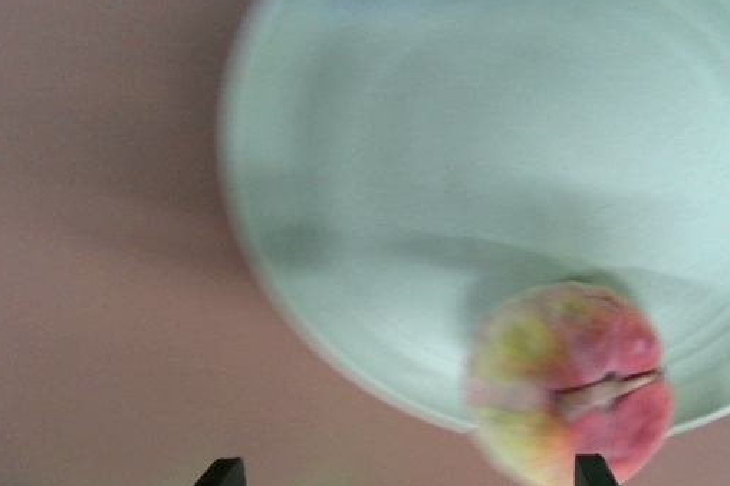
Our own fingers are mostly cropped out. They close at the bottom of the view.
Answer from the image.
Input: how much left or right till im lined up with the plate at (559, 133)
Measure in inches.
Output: Looks like 2.0 in right.
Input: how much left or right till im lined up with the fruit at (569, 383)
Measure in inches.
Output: Looks like 2.1 in right.
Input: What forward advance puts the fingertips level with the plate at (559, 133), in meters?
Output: Looks like 0.042 m.
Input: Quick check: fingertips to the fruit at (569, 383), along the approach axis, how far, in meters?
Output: Around 0.026 m to go.
